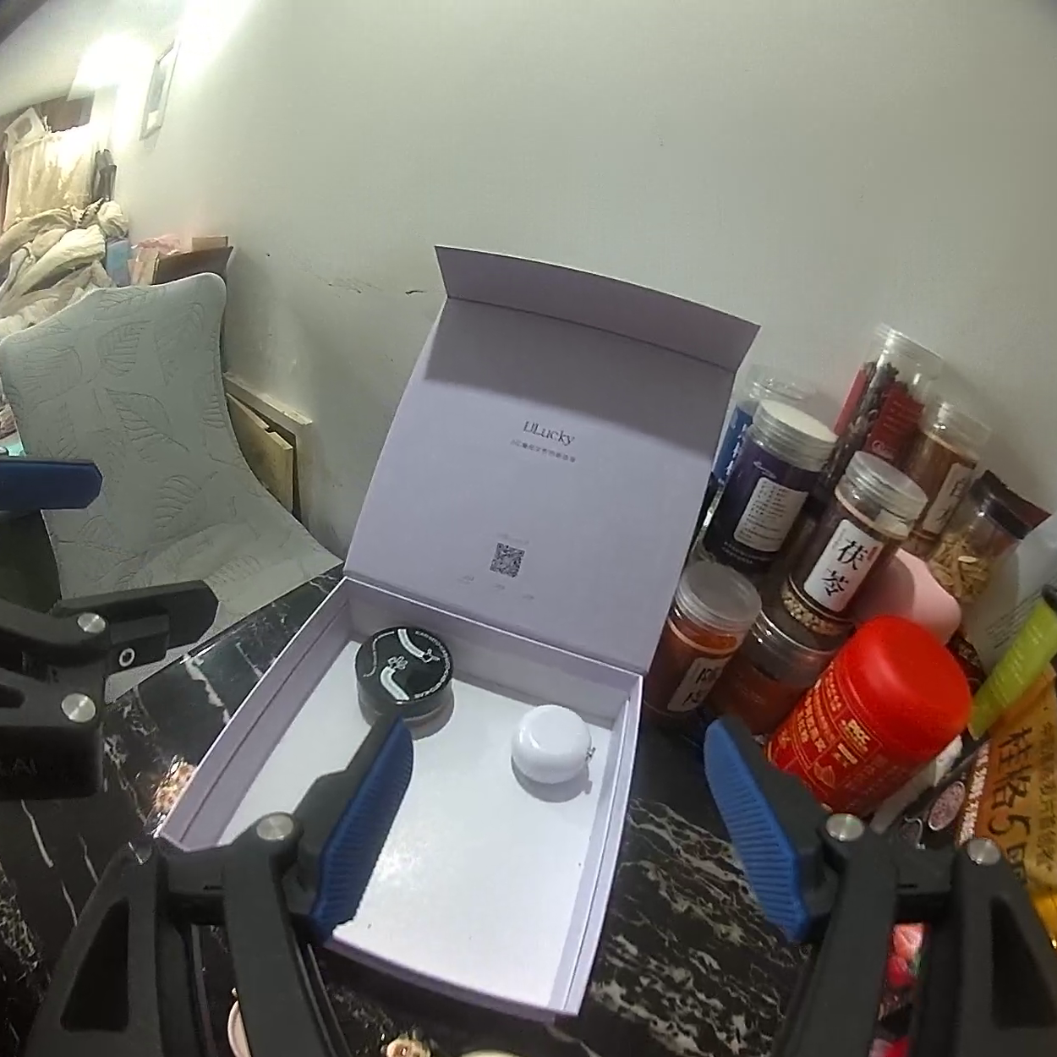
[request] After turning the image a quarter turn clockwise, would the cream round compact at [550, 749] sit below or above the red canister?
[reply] above
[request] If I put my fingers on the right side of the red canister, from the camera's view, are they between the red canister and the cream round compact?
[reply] no
